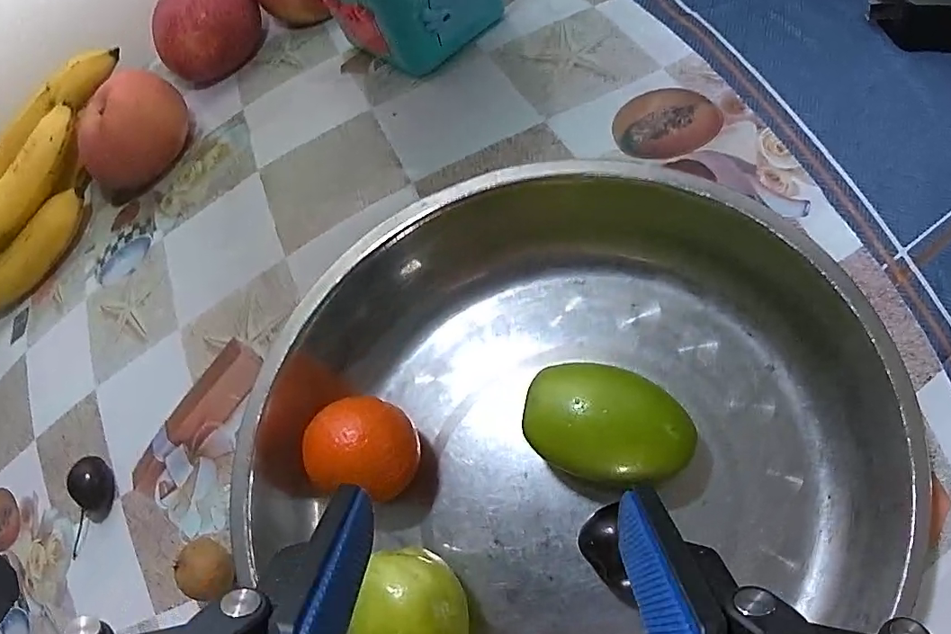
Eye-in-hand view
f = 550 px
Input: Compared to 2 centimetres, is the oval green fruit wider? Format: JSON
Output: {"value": true}
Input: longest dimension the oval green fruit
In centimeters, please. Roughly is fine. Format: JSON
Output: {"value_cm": 6}
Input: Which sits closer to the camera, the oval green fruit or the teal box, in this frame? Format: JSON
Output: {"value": "oval green fruit"}
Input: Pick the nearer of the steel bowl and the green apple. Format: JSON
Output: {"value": "green apple"}
